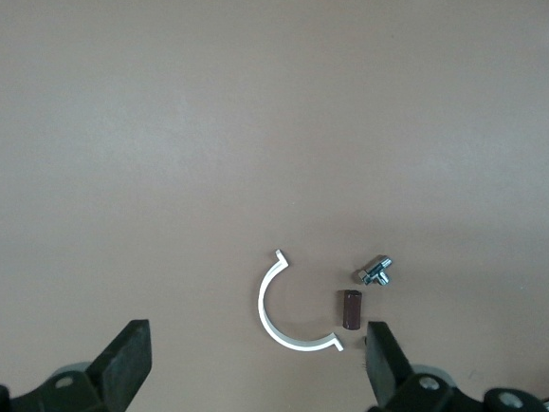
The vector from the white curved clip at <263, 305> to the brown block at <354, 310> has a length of 15.3 centimetres.
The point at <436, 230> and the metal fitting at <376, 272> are 12.9 centimetres apart.
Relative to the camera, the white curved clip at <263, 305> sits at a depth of 62.9 centimetres.
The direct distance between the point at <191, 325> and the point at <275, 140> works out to 34.4 centimetres.
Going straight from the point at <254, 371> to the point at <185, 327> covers 14.2 centimetres.
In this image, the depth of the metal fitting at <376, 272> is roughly 60.8 centimetres.
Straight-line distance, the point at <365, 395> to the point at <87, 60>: 73.7 centimetres.
